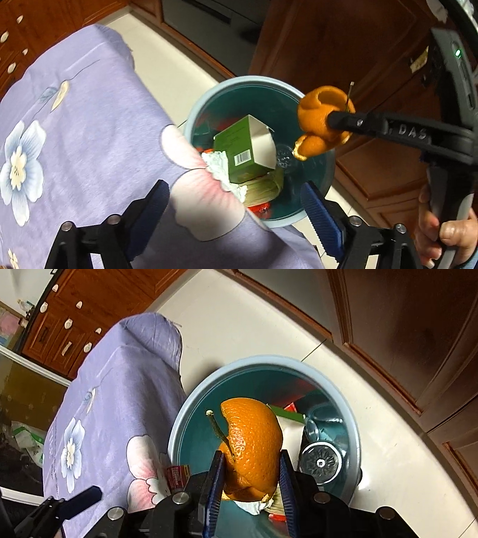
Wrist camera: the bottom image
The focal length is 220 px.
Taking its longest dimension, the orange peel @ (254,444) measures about 59 mm.
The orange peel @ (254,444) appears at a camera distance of 107 mm.
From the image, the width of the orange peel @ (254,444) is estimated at 33 mm.
